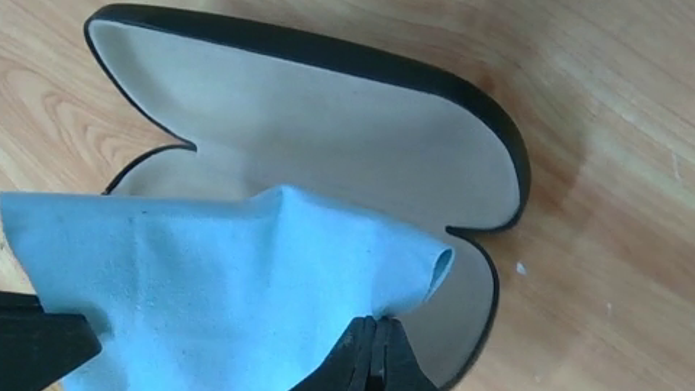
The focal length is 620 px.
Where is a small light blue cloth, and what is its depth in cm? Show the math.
Position in the image: (217, 290)
Edge pixels: (47, 308), (425, 300)
Size in the image = sqrt((425 - 47)**2 + (308 - 300)**2) = 378 px
Real size ~ 9.2 cm
Depth = focal length * real size / size in the image = 620 * 9.2 / 378 = 15.1 cm
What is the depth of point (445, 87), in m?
0.163
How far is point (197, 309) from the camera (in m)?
0.159
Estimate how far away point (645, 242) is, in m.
0.180
